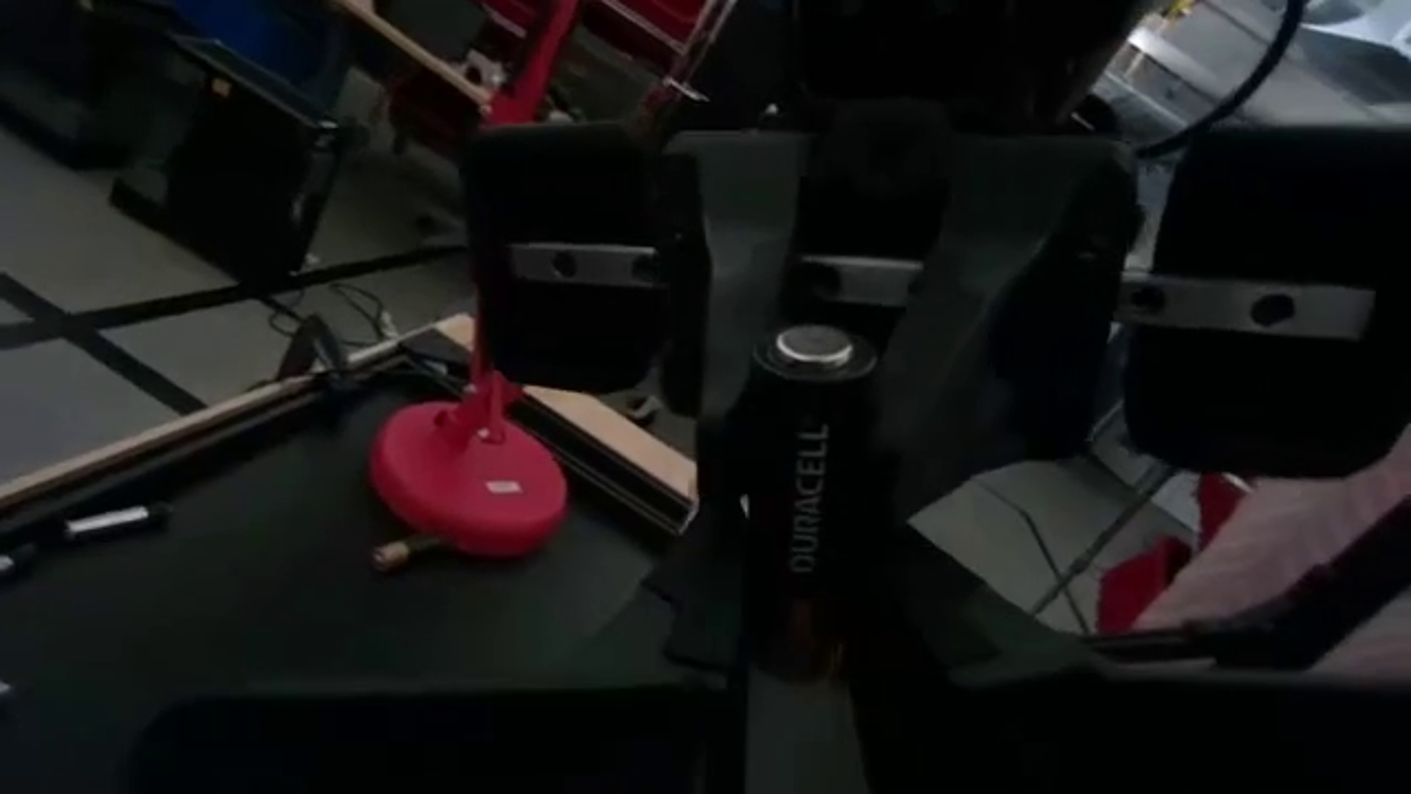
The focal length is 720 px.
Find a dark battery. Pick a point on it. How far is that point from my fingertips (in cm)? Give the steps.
Where the fingertips would meet: pixel (776, 529), depth ≈ 11.0 cm
Dark battery: pixel (810, 378), depth ≈ 8.2 cm
Ahead = object depth − fingertip depth = 8.2 − 11.0 = -2.8 cm
Right of the fingertips ≈ 0.1 cm
Down from the fingertips ≈ -2.2 cm
Distance = √(ahead² + right² + down²) = √((-2.8)² + 0.1² + (-2.2)²) = 3.6 cm
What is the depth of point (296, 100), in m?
1.953
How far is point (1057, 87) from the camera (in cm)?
14.4
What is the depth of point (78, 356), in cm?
150.5
